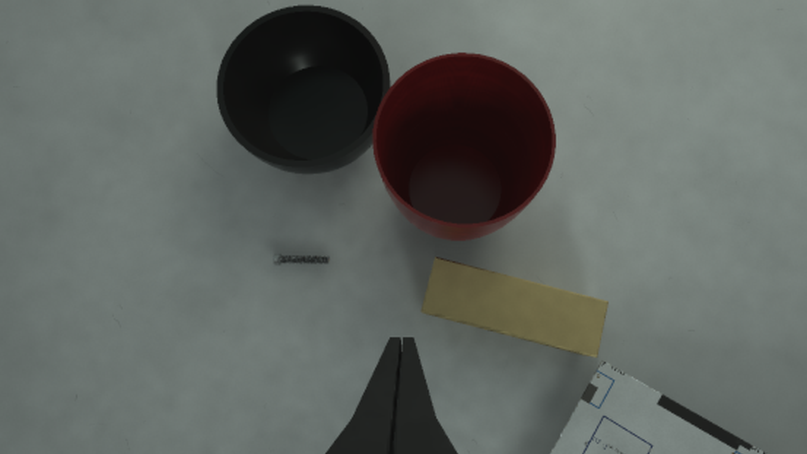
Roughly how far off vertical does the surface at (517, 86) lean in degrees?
1
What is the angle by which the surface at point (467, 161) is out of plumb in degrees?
90
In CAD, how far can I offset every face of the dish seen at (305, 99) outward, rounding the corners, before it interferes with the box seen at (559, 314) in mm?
61
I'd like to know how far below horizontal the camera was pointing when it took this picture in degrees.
79
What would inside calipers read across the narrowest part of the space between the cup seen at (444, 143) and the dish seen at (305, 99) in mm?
11
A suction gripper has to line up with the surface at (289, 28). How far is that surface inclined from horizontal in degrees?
82
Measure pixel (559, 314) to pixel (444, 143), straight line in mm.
104
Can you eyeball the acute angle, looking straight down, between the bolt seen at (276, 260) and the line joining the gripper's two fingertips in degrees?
2
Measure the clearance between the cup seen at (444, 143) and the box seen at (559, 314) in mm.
9
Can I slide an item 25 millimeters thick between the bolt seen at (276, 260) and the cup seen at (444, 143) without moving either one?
yes
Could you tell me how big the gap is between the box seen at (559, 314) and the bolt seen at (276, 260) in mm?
51
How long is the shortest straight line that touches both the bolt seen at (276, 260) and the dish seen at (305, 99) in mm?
40
